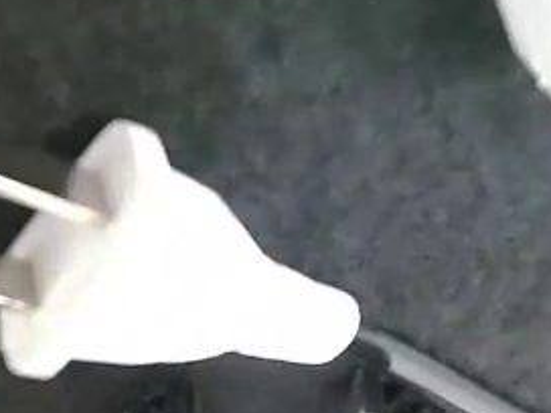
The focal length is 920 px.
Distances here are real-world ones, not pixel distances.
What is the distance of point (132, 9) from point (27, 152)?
0.65 inches

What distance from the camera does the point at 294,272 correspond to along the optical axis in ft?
0.35

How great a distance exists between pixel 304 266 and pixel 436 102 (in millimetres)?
25

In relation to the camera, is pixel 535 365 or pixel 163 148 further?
pixel 535 365

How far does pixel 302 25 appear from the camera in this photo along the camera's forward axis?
85 mm

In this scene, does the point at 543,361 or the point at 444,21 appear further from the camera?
the point at 543,361

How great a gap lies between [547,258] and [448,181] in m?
0.03

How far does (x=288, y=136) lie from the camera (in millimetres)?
93

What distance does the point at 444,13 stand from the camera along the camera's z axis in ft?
0.29

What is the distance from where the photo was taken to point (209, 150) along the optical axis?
0.300 ft

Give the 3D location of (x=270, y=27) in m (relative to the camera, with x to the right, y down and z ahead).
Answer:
(0.000, -0.016, 0.084)

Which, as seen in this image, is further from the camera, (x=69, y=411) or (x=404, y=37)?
(x=69, y=411)

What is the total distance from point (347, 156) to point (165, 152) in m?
0.02

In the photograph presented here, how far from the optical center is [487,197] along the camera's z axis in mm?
111

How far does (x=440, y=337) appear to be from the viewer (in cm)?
12.9

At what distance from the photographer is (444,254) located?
0.12m

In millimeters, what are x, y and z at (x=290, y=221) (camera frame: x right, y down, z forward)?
(2, 2, 102)

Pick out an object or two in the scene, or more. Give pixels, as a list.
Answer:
- white two-prong plug (126, 286)
